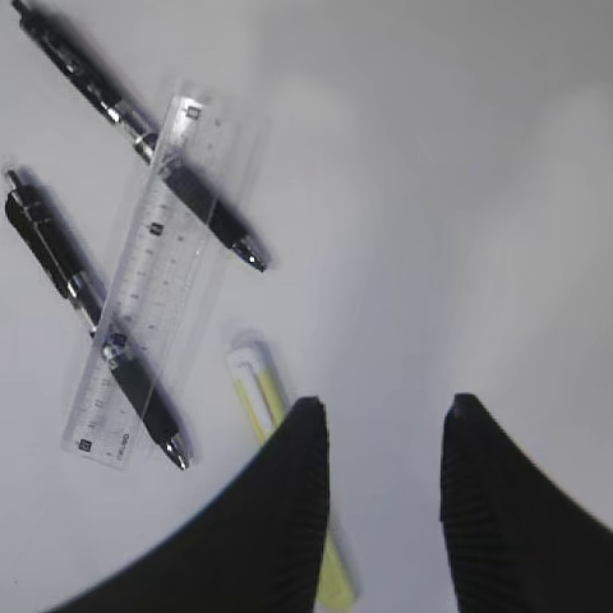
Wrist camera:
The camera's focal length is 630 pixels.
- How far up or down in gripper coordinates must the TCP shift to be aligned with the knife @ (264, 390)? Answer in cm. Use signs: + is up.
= -7.9
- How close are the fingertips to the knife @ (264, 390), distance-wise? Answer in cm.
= 15.6
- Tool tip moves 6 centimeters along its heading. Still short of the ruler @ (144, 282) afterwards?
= yep
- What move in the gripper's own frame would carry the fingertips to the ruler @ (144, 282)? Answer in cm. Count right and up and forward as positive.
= [-9.8, -3.8, 14.6]
